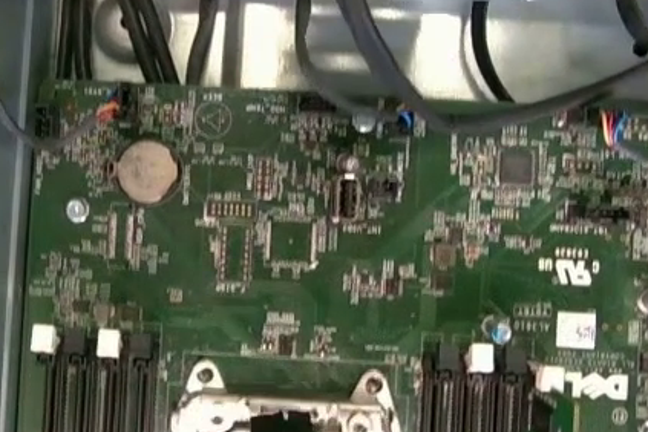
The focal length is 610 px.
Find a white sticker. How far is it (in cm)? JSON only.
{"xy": [576, 327], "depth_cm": 20.0}
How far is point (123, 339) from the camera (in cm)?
19.2
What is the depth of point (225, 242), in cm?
20.3
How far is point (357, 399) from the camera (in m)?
0.20
